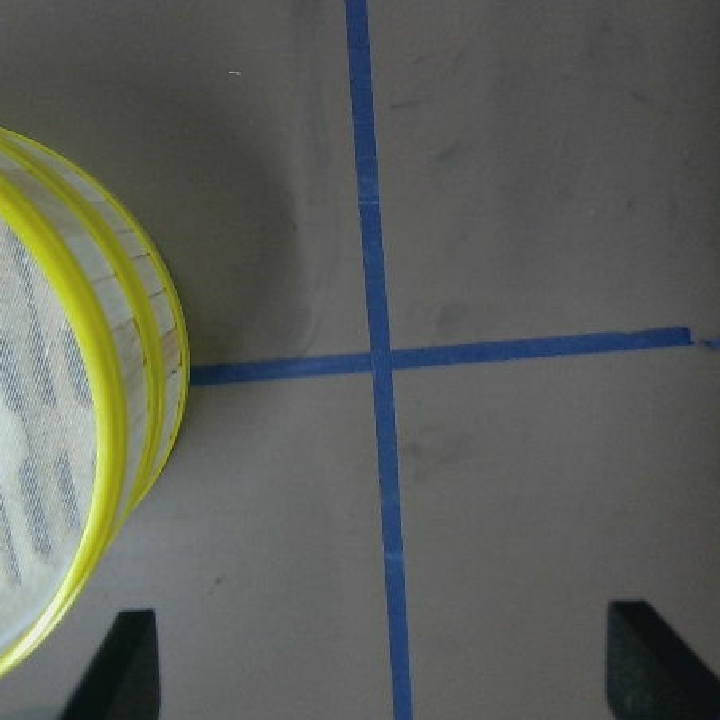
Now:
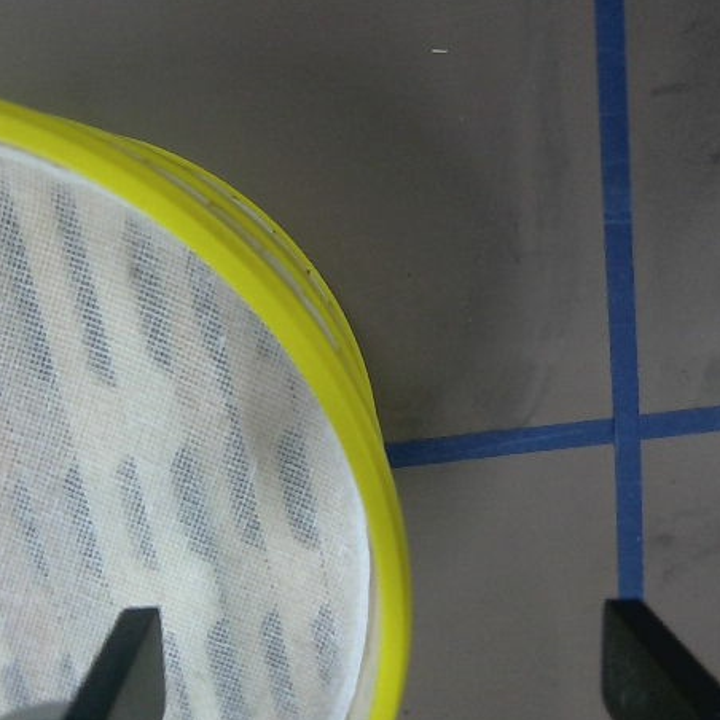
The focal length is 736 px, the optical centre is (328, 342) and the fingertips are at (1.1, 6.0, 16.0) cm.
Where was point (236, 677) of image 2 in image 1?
[38, 498]
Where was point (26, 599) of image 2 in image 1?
out of view
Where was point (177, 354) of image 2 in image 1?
out of view
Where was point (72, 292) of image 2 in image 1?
out of view
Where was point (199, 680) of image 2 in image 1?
[12, 500]
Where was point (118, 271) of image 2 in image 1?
out of view
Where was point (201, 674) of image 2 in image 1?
[14, 495]
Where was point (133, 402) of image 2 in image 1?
out of view
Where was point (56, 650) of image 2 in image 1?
out of view
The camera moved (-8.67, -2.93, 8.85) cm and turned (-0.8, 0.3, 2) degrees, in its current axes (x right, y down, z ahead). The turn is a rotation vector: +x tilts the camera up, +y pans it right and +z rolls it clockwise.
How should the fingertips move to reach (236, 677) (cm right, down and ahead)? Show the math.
In image 1: (38, 498)
Lens distortion: small
Without the rotation = (38, 498) rotated by (0.8, -0.3, -2) degrees = (40, 498)
Parallax in x = 40 − 236 = -196 px
Pixels from centre = 40 − 328 = -288 px
Depth = (focal length × move right − pixels from centre × move ahead) ÷ parallax = (736 × (-8.67) − (-288) × 8.85) ÷ (-196) = (-6381.12 − (-2548.8)) ÷ (-196) = -3832.32 ÷ (-196) = 19.6 cm
Right of the camera = (x − centre x) × depth ÷ focal length = (236 − 328) × 19.6 ÷ 736 = -2.5 cm
Down from the camera = (y − centre y) × depth ÷ focal length = (677 − 342) × 19.6 ÷ 736 = 8.9 cm
Offset = (right, down, depth) − fingertips = (-2.5, 8.9, 19.6) − (1.1, 6.0, 16.0) = (-3.6, 2.9, 3.6) cm
Between the fingers? no
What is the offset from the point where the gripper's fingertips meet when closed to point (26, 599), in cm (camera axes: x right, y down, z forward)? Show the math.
In image 1: out of view, so can't triangulate
Depth ≈ 19.0 cm
Right of the camera = (x − centre x) × depth ÷ focal length = (26 − 328) × 19.0 ÷ 736 = -7.8 cm
Down from the camera = (y − centre y) × depth ÷ focal length = (599 − 342) × 19.0 ÷ 736 = 6.6 cm
Offset = (right, down, depth) − fingertips = (-7.8, 6.6, 19.0) − (1.1, 6.0, 16.0) = (-8.9, 0.6, 3.0) cm
Between the fingers? no
